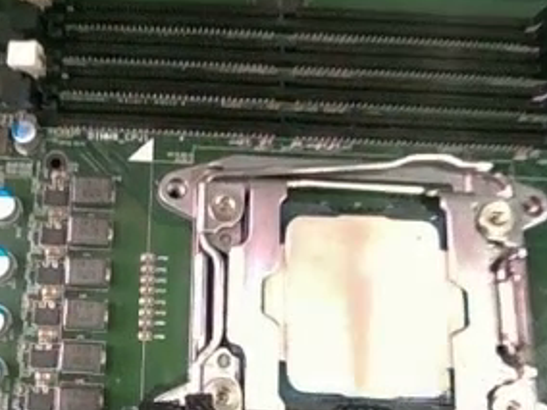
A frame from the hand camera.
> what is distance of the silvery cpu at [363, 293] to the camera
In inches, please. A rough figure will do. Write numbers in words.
Eight inches
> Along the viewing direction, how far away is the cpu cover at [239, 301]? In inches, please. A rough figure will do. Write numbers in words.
Eight inches
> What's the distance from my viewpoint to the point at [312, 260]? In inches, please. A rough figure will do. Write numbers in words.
Eight inches
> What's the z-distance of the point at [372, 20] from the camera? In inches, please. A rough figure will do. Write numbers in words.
Nine inches
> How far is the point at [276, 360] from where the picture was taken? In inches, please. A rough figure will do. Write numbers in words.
Seven inches
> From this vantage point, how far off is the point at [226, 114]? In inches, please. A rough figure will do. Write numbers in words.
Eight inches
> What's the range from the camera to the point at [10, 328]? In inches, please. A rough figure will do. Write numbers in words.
Seven inches
